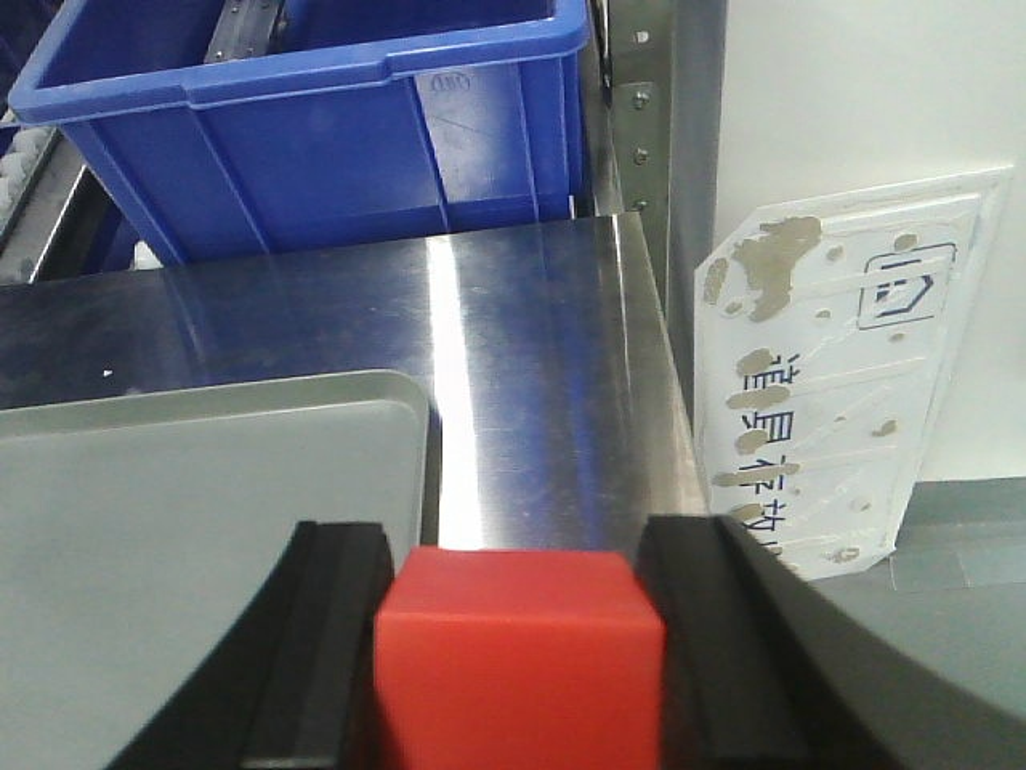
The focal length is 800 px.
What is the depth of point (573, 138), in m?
0.53
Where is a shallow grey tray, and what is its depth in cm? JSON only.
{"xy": [151, 509], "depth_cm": 41.7}
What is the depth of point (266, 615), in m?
0.09
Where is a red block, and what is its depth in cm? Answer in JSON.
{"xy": [518, 658], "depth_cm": 9.0}
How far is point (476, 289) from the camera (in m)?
0.51
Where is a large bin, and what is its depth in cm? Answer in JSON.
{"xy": [404, 119], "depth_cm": 50.2}
